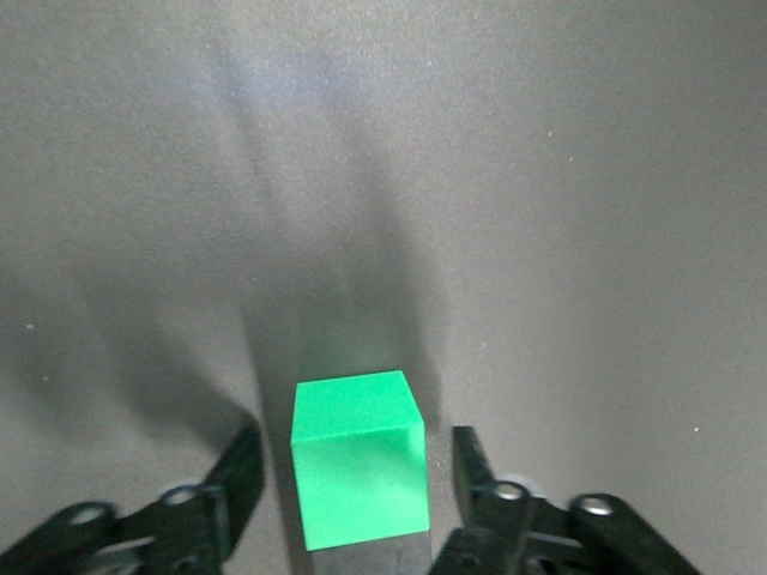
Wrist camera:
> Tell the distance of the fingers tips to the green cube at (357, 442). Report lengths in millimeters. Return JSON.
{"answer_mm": 47}
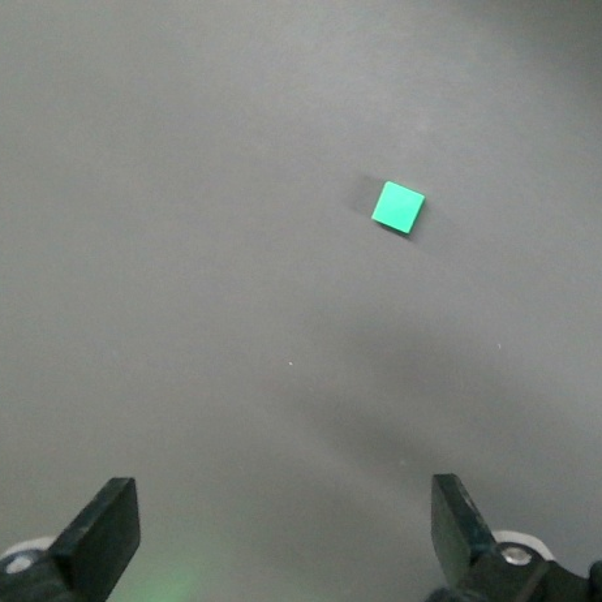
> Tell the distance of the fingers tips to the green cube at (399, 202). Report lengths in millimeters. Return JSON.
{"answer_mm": 342}
